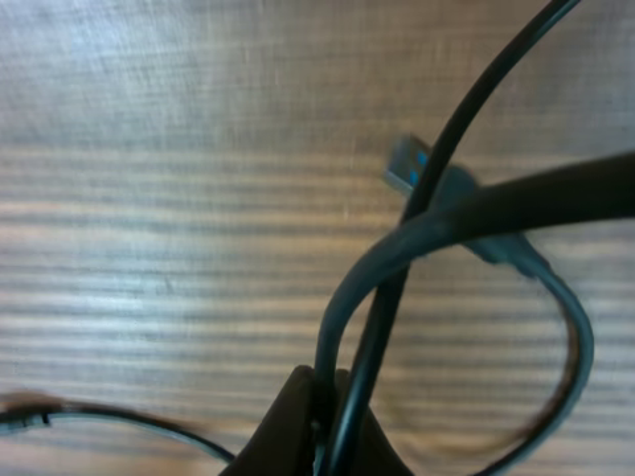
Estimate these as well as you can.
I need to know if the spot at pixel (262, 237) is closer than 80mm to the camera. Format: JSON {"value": false}
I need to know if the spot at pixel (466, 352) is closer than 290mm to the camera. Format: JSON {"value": true}
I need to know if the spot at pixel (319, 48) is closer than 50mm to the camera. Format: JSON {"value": false}
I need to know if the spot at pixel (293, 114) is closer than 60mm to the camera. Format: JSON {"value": false}
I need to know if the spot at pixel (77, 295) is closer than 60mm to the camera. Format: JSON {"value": false}
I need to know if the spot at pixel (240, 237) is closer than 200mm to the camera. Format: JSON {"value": true}
